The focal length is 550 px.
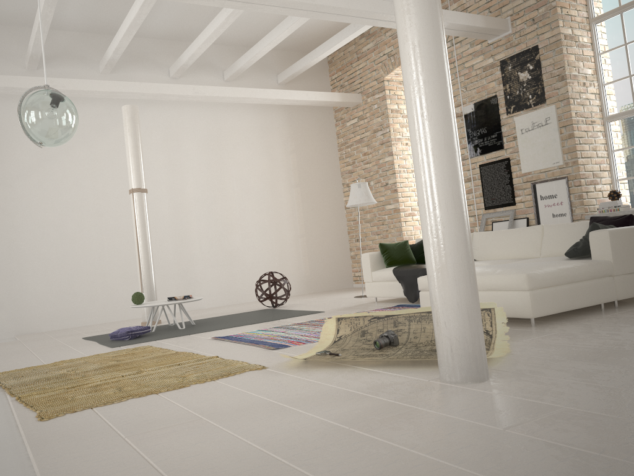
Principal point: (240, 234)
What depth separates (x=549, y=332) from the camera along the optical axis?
154 inches

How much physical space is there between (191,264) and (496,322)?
6.29 m

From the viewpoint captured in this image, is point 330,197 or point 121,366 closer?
point 121,366

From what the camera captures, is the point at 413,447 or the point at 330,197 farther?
the point at 330,197

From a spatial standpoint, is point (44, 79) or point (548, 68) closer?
point (548, 68)

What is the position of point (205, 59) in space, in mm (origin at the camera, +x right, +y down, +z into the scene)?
(-652, -3211, 10083)

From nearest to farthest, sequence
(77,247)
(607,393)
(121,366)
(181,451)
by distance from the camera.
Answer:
(181,451), (607,393), (121,366), (77,247)

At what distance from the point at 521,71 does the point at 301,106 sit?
433cm

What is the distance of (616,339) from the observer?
11.2 feet

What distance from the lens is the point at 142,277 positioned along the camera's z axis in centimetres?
767

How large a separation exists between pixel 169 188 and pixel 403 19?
6972 mm

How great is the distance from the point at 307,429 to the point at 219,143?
8.15m

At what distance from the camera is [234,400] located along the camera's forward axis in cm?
292

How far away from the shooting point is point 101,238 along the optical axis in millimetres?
8945

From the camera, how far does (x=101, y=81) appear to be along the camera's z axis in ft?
27.1

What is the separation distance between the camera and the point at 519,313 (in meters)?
4.21

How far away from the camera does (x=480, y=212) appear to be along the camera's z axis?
825 cm

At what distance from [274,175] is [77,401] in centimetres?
769

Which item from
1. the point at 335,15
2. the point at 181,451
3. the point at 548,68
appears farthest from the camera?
the point at 548,68

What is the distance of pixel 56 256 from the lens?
339 inches

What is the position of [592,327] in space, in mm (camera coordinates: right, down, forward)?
(2490, 654, 3913)

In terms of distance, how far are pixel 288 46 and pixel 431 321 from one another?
25.8 feet

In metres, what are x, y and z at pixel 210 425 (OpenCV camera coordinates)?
(-0.14, 0.87, 2.52)
